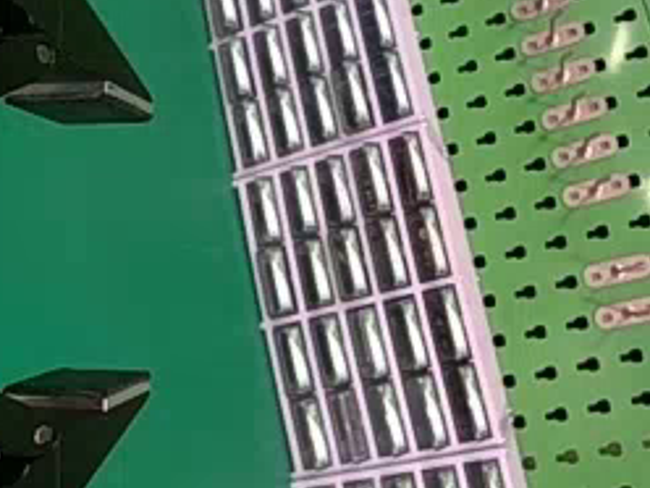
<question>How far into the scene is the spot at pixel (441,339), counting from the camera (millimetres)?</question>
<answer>Close to 551 mm.</answer>
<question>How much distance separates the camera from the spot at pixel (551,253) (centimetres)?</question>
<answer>I'd estimate 66.0 cm.</answer>
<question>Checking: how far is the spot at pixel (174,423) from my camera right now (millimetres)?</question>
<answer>Approximately 484 mm.</answer>
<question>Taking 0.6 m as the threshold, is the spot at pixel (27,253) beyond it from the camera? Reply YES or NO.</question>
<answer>NO.</answer>
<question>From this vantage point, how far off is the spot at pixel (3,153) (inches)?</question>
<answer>Approximately 15.9 in.</answer>
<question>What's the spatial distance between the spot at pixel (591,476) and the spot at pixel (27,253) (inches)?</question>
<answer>Approximately 24.1 in.</answer>
